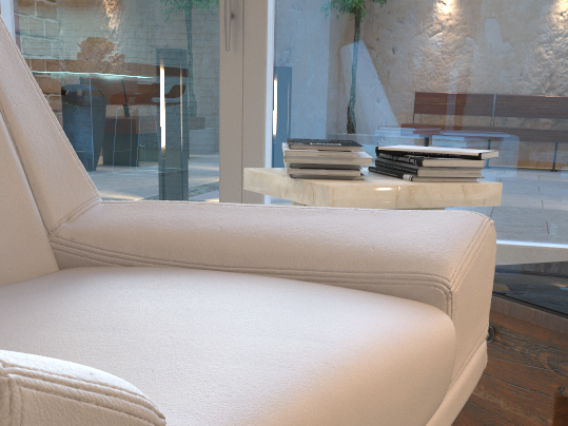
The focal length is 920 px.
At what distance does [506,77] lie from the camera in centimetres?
326

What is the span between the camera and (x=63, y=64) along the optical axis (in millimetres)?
3655

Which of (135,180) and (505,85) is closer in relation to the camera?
(505,85)

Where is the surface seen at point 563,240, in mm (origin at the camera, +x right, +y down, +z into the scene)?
(980, 97, 3265)

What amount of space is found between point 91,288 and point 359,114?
7.35 ft

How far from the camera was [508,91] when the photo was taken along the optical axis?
3268mm

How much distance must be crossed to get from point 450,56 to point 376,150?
3.15 feet

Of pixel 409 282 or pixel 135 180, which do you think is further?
pixel 135 180

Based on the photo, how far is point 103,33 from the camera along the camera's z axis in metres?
3.60

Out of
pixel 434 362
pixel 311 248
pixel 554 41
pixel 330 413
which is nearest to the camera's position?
pixel 330 413

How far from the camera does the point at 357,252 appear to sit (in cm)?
134

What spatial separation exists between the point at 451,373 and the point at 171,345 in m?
0.43

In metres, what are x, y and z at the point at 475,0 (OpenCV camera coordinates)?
(0.64, -0.68, 3.27)

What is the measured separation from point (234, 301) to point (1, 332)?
0.30 meters

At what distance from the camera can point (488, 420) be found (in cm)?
183

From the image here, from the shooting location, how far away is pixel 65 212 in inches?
58.9

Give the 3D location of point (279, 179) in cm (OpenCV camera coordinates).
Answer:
(-1, -8, 239)

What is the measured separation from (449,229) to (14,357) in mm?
839

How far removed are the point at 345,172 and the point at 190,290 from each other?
1081 millimetres

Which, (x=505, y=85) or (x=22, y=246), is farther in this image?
(x=505, y=85)

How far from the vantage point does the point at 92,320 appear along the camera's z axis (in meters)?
1.07

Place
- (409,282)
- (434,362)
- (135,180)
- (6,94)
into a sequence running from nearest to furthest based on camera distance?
1. (434,362)
2. (409,282)
3. (6,94)
4. (135,180)

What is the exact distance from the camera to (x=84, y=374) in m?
0.65
